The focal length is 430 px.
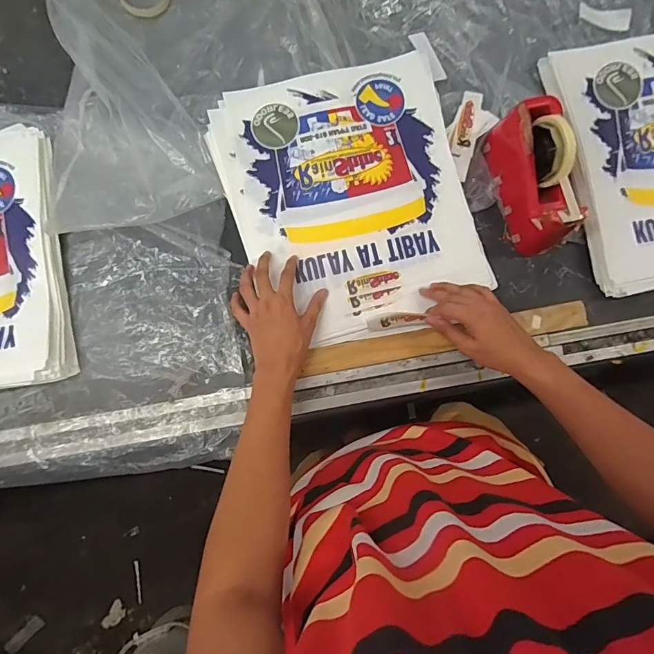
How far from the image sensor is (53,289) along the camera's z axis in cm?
61.2

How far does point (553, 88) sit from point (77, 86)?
0.751 metres

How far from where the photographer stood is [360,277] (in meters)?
0.629

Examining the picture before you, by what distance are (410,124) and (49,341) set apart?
62.2cm

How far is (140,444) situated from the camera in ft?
1.956

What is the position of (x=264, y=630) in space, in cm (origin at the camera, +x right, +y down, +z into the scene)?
(-5.0, 23.9, 34.3)

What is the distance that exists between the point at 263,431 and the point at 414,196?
16.31 inches

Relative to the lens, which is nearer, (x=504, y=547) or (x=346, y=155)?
(x=504, y=547)

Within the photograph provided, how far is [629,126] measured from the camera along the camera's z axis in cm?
66.6

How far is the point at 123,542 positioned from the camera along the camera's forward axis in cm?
134.0

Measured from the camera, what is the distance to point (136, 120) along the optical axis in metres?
0.616

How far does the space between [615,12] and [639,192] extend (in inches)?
13.24

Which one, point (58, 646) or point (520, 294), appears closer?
point (520, 294)

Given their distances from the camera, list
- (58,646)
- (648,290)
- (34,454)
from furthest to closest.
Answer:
(58,646)
(648,290)
(34,454)

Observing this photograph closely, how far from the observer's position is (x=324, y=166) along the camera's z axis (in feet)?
2.106

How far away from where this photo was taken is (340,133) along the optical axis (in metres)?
0.649

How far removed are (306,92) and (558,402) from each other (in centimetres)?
56.4

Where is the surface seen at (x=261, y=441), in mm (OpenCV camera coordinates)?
(-72, 124, 468)

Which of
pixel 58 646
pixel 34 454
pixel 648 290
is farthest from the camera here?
pixel 58 646

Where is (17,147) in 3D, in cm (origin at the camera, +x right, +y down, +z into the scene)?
(-47.4, -27.5, 63.0)

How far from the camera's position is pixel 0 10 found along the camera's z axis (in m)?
0.683

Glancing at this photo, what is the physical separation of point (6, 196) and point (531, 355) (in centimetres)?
77.8

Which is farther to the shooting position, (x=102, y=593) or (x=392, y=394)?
(x=102, y=593)
